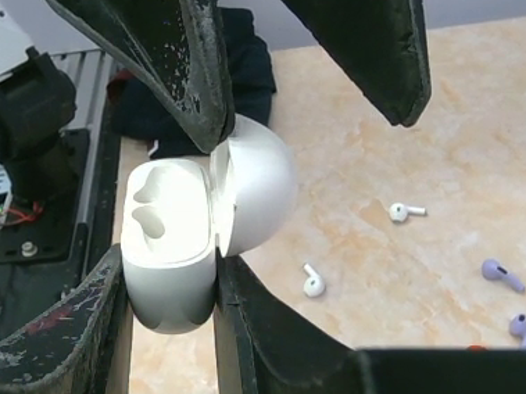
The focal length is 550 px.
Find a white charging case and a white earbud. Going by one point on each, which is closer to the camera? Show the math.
White charging case: pixel (186, 212), depth ≈ 12.0 cm
White earbud: pixel (312, 286), depth ≈ 43.3 cm
Comparison: 12.0 < 43.3
Answer: white charging case
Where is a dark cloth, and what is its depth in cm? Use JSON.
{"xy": [140, 117], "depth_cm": 60.3}
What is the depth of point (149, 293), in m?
0.11
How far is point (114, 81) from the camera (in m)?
0.67
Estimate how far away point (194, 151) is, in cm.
58.3
